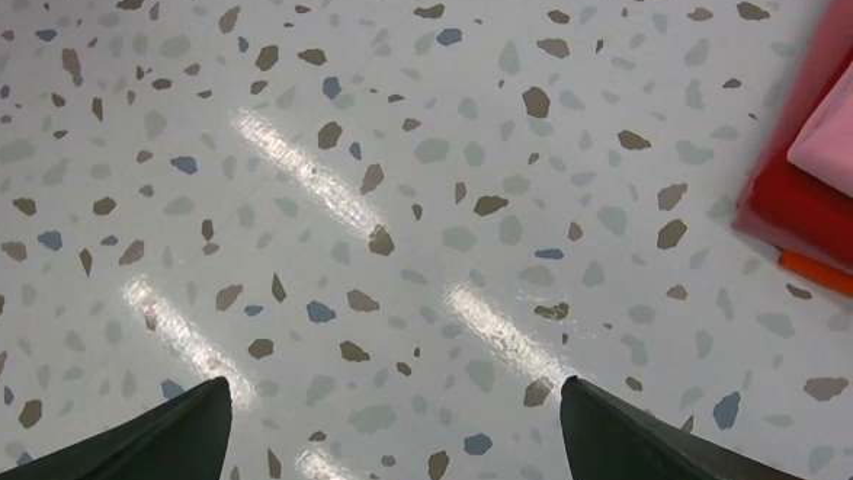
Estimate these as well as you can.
The pink cloth near x=821, y=149 lies at roughly 25.4 centimeters from the camera.
The lateral offset of the pink cloth near x=821, y=149 from the gripper fingertips is 19.1 centimeters to the right.
